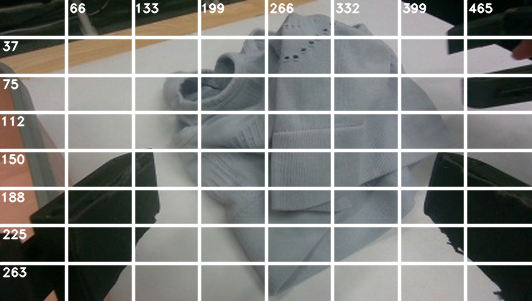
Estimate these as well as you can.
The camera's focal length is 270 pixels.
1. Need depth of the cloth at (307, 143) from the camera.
7.4 in
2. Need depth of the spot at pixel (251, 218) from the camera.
8.5 in
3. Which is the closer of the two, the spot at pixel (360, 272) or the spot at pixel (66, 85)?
the spot at pixel (360, 272)
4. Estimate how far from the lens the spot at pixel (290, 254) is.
7.9 in
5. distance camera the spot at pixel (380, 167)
8.7 in
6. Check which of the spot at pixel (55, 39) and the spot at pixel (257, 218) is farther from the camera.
the spot at pixel (55, 39)
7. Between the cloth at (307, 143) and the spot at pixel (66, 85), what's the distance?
11.2 in
